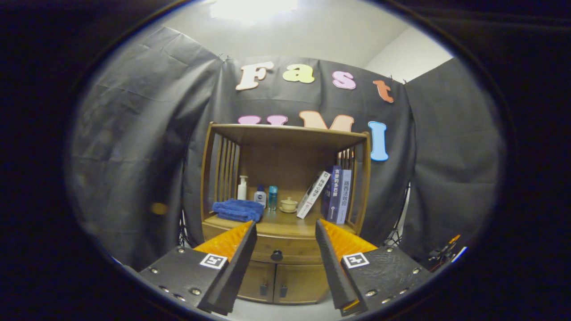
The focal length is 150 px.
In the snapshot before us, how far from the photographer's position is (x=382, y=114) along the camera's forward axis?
877mm

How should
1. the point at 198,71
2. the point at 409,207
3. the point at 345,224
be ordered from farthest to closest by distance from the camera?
the point at 409,207
the point at 198,71
the point at 345,224

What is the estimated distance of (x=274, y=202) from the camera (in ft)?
2.278

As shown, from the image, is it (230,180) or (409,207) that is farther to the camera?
(409,207)

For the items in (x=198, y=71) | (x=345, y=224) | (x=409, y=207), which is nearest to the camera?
(x=345, y=224)

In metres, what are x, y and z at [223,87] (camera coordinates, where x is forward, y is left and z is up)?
(0.882, 0.504, 0.695)

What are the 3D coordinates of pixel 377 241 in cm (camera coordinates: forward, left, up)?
(86.9, -71.8, -70.0)

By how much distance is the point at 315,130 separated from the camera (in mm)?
464

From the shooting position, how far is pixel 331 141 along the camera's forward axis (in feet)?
1.899

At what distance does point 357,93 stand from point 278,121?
2.171ft

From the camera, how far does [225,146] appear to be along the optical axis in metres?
0.602

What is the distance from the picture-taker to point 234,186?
71.7 cm

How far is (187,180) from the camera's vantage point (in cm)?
75.5

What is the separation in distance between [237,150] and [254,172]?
16.6cm

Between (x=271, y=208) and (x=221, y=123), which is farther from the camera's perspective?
(x=221, y=123)

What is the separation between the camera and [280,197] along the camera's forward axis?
0.782 metres

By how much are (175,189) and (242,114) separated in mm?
702

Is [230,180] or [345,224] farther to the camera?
[230,180]

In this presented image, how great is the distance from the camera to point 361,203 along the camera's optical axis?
43.7 cm

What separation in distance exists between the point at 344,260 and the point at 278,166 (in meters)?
0.735

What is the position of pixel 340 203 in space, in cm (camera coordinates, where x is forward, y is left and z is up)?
(53.8, -20.2, -16.6)

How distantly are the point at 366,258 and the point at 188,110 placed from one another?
104.4cm

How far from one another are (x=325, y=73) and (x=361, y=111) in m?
0.454
